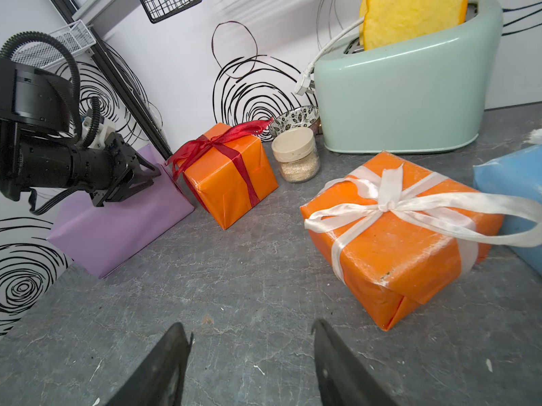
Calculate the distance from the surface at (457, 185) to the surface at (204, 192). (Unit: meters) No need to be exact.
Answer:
0.32
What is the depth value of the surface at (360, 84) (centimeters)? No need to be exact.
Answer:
35
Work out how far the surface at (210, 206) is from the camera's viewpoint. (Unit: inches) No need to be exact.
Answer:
15
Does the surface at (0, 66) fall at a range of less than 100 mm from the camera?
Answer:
no
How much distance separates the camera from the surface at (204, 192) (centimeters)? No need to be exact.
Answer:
37
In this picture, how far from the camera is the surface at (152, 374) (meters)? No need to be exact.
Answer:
0.06
